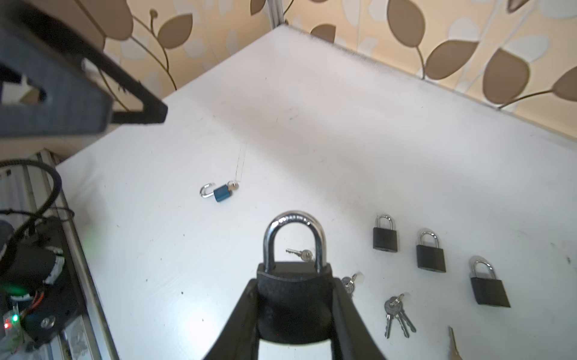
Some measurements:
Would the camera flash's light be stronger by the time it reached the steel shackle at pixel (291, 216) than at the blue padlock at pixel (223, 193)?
Yes

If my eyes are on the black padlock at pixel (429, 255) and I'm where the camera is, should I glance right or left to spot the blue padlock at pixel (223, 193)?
Left

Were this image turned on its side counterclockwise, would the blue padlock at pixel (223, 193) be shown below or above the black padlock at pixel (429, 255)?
Below

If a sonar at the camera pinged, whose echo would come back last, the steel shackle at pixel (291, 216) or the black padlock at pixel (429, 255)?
The black padlock

